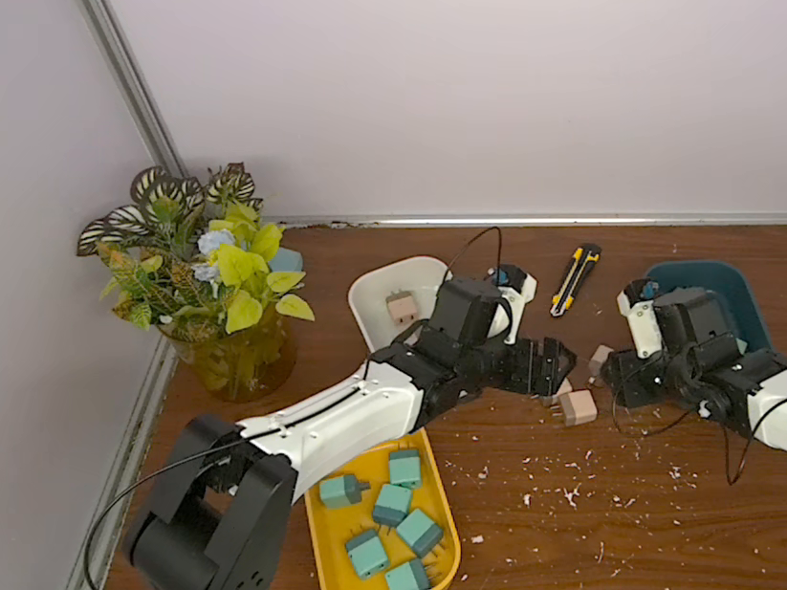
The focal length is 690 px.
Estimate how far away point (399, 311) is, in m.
1.09
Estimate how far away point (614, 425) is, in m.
0.98
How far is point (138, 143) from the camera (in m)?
1.09
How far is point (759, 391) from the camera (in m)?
0.62
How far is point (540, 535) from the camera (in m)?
0.88
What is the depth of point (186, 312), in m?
0.89
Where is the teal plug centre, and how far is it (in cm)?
(392, 503), 88.7 cm
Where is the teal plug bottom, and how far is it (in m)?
(420, 533), 0.853 m
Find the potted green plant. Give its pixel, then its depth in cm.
(200, 262), 84.8 cm
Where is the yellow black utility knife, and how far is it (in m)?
(583, 258), 1.161 m
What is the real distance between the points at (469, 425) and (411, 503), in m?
0.14
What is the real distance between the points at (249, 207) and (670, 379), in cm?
62.6
